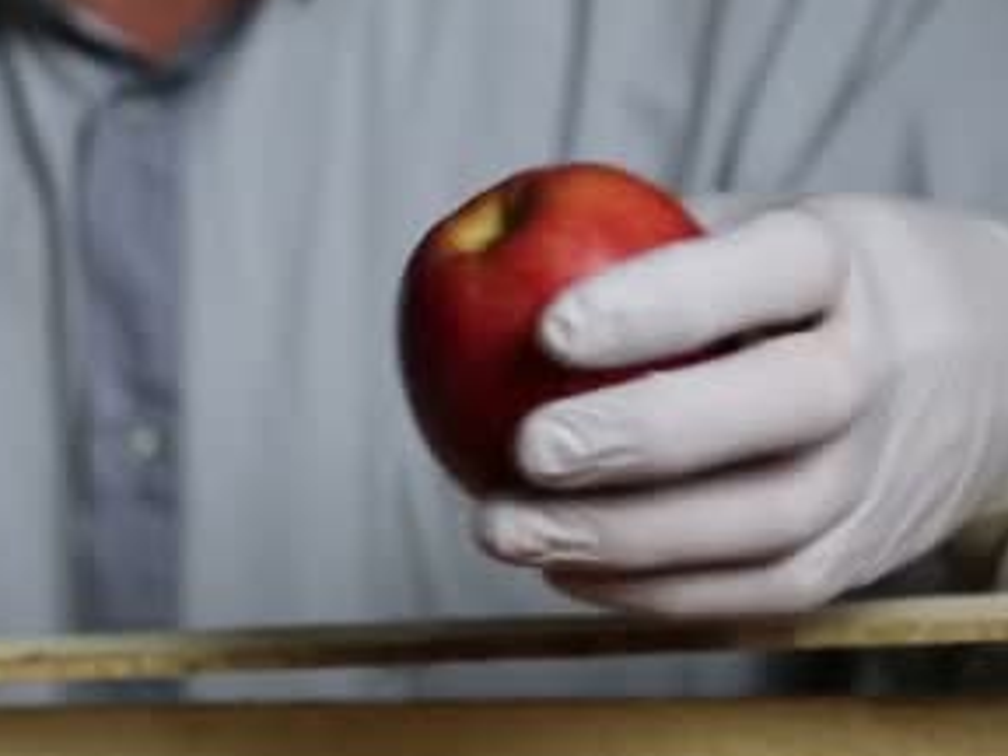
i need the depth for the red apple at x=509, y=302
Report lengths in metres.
Around 0.800 metres
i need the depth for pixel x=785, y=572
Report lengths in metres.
Around 0.827 metres
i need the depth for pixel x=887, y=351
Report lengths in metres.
Around 0.843 metres
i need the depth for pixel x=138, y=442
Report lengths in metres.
Around 1.169 metres
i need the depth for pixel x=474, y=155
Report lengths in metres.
Around 1.189 metres
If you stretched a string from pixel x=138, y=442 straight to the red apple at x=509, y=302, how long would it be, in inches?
Around 15.1 inches
